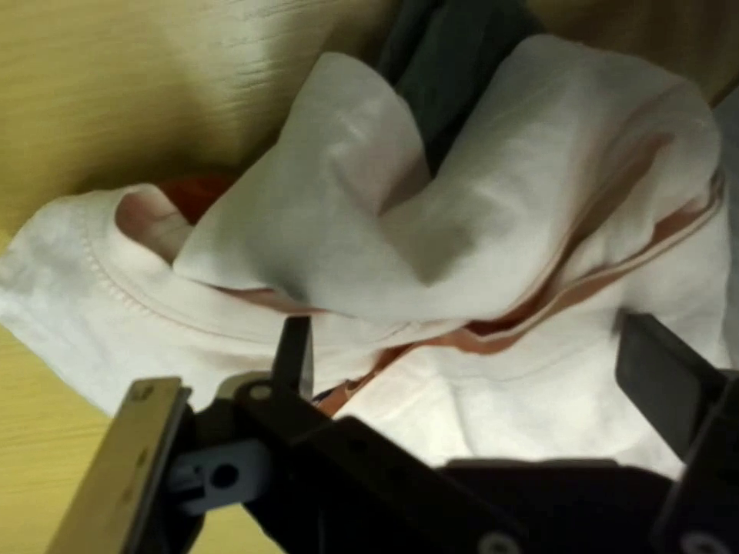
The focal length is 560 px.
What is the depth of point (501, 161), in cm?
15.1
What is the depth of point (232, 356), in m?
0.186
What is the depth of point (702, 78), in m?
0.208
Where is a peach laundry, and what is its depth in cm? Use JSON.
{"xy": [353, 254], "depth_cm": 14.9}
